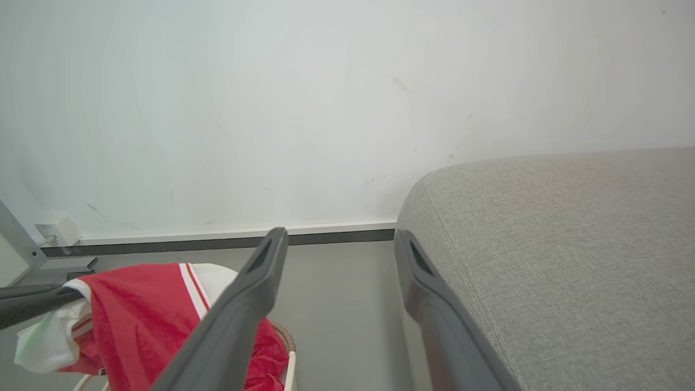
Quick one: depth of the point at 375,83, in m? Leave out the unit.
0.610

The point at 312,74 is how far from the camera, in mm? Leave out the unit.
604

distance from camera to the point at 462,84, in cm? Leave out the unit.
60.7

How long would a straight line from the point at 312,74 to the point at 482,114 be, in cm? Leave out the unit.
39.2

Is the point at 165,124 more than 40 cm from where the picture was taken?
yes

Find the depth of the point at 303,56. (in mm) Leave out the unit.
589

